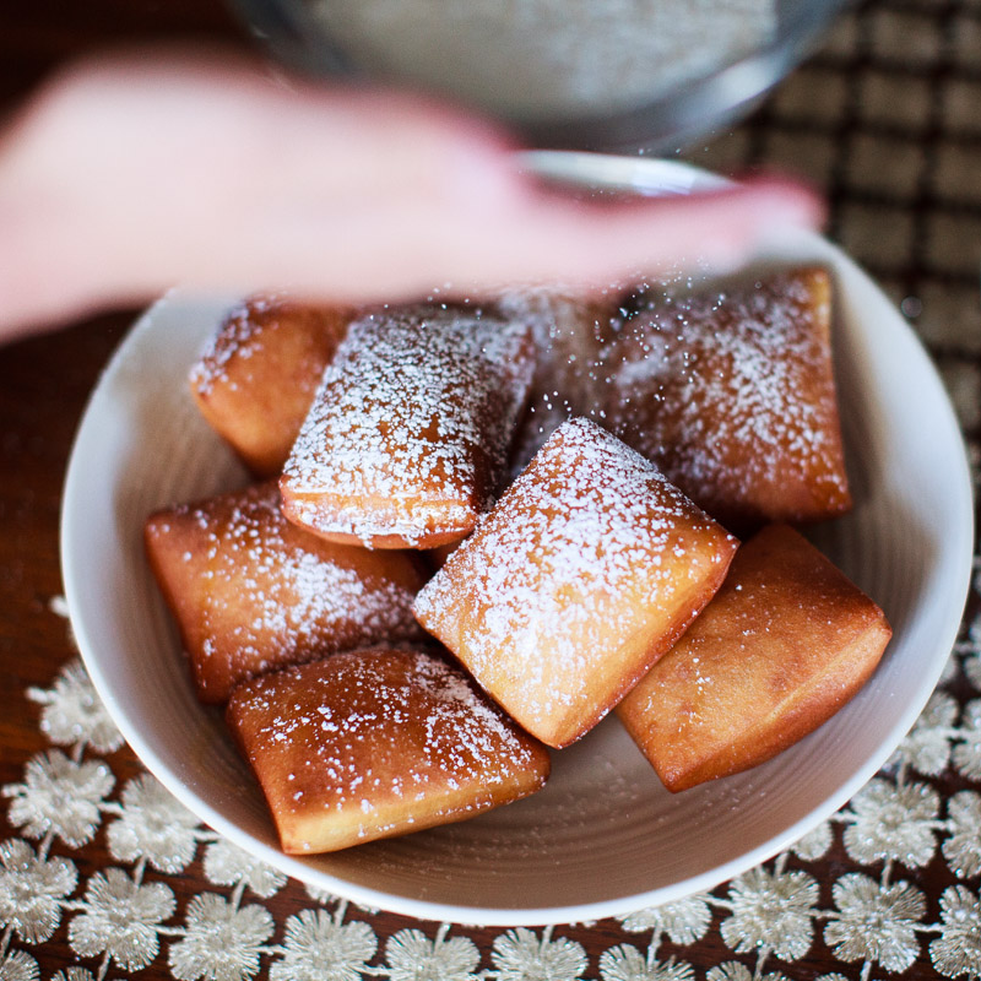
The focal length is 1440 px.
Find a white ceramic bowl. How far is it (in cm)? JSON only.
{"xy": [605, 773], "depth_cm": 37.5}
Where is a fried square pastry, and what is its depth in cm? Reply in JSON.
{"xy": [575, 583], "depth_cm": 34.0}
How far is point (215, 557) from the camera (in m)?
0.37
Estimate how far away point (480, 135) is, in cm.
38.4
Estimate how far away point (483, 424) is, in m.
0.38
